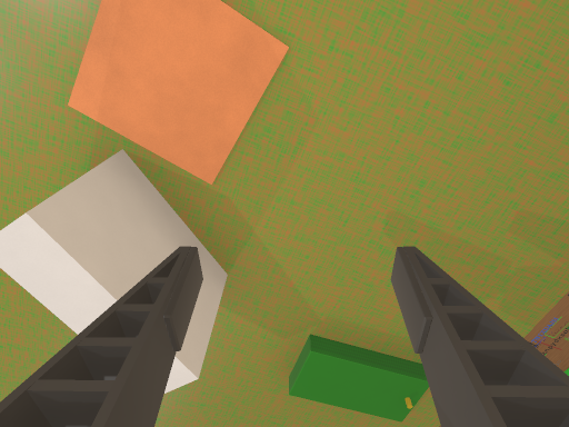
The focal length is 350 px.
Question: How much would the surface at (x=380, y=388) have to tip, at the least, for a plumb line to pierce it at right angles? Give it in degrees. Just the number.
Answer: 0

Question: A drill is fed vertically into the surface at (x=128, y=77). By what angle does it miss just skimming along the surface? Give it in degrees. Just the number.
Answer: 90

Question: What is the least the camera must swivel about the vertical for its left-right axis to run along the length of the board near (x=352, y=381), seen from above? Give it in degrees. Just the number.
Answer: 18

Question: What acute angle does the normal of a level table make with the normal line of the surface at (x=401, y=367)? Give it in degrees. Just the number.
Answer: 90

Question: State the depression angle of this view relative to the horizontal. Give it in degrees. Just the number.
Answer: 63

